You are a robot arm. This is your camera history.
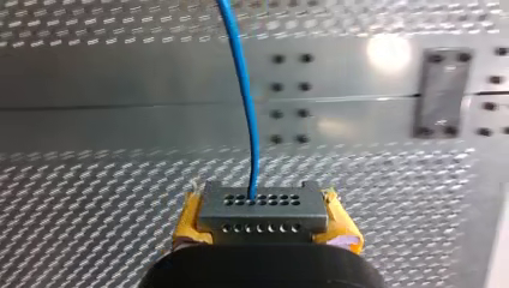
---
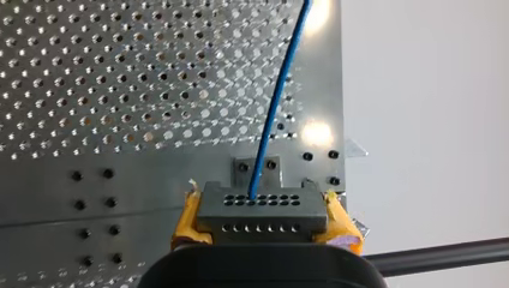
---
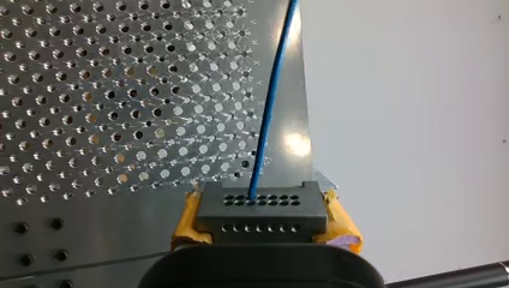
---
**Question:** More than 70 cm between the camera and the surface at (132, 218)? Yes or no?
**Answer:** no

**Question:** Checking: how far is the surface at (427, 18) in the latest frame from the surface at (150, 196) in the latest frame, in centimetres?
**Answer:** 35.4 cm

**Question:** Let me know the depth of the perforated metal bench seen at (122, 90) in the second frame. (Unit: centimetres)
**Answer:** 36.8 cm

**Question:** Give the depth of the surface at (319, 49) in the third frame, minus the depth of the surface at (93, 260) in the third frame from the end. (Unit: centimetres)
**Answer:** -8.7 cm

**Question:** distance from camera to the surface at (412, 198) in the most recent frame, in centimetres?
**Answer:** 43.5 cm

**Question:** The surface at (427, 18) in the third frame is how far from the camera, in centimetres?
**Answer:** 40.2 cm

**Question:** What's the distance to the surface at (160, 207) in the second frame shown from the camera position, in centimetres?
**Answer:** 38.5 cm

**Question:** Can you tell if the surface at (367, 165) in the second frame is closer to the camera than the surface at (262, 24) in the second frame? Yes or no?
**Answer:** no

